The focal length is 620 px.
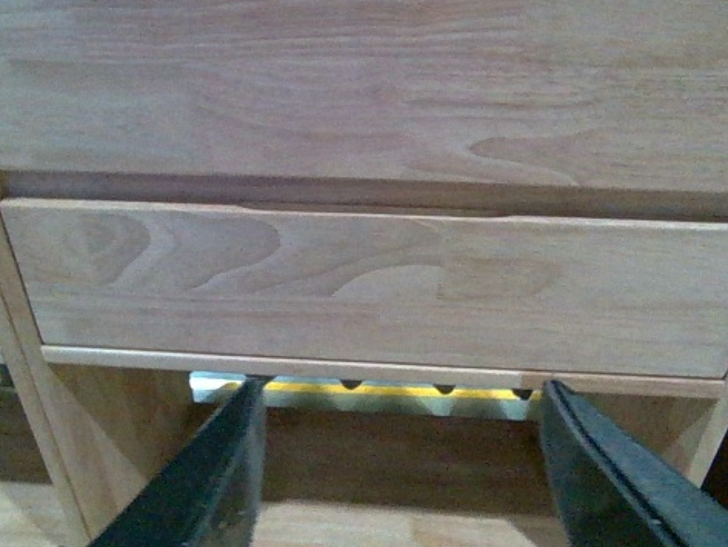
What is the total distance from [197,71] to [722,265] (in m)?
0.371

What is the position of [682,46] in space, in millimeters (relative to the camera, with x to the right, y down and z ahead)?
(181, -129, 348)

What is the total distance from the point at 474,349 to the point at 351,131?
0.195 meters

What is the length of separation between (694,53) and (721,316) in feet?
0.644

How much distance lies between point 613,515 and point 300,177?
0.357 meters

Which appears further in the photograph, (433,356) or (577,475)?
(433,356)

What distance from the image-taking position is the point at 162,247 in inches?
17.45

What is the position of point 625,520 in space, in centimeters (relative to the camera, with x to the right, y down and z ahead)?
(3.2, 3.1, 7.7)

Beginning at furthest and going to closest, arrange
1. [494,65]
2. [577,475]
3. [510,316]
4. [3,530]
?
1. [3,530]
2. [510,316]
3. [494,65]
4. [577,475]

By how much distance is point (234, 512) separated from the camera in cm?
8.6

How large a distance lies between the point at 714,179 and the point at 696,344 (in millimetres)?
134

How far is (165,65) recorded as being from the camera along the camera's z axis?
1.214ft

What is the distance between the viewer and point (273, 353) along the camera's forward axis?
0.491 m

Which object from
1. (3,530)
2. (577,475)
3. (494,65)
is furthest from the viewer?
(3,530)

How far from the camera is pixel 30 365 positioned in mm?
508

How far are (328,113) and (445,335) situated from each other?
0.625ft

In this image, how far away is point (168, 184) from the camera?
0.422 m

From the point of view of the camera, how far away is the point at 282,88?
1.228 feet

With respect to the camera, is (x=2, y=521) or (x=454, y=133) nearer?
(x=454, y=133)

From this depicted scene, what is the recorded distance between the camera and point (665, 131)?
37.5 cm

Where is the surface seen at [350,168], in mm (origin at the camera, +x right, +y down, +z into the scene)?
(-9, -69, 401)

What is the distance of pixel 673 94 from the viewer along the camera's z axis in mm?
363

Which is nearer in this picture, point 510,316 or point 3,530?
point 510,316
